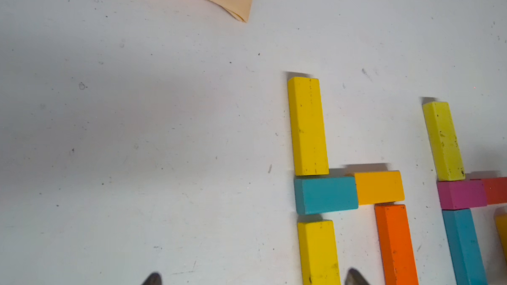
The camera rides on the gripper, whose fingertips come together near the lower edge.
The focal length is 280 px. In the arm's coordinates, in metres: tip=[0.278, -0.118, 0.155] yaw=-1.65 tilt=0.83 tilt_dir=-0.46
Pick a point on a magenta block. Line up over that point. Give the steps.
Magenta block: pixel (462, 194)
Where the gripper would land: (181, 242)
Error right in the picture ≈ 0.311 m
Error up in the picture ≈ 0.039 m
Picture right, in the arm's axes = (cos(yaw), sin(yaw)) = (cos(-1.65), sin(-1.65)) = (-0.079, -0.997)
Picture up, in the arm's axes = (-sin(yaw), cos(yaw)) = (0.997, -0.079)
Move = error right · picture right + error up · picture up = 0.311 · (-0.079, -0.997) + 0.039 · (0.997, -0.079) = (0.014, -0.313) m
Goal = tip + move = (0.278, -0.118) + (0.014, -0.313) = (0.292, -0.431) m
Length of the move = √(0.014² + (-0.313)²) = 0.313 m
Lined up to begin with (within 0.02 m)? 0.313 ≥ 0.02, so no
